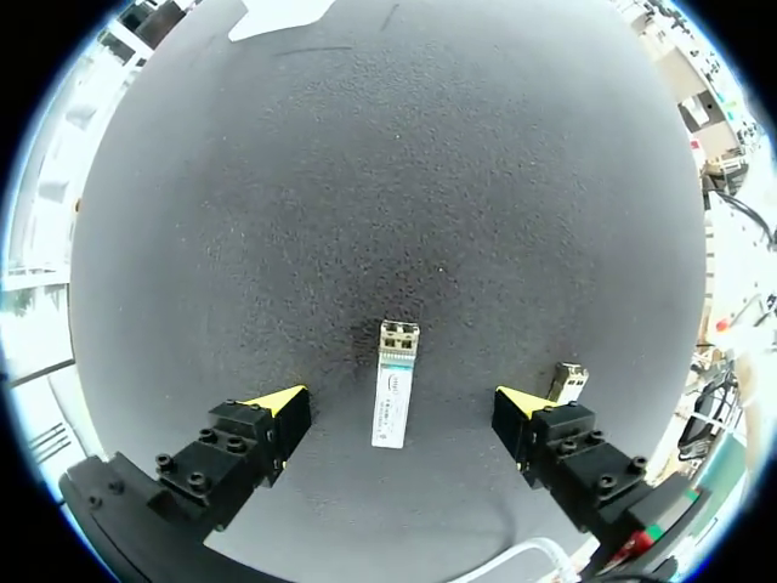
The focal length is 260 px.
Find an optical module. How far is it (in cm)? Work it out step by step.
Location: (395, 386)
Edges: (376, 383), (410, 386)
Apparent size = sqrt((410 - 376)^2 + (386 - 383)^2) = 34 px
True size ≈ 1.3 cm
Depth = focal length * true size / apparent size = 260 * 1.3 / 34 = 9.9 cm
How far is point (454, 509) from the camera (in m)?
0.111
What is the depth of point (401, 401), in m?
0.098
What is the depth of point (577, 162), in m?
0.098
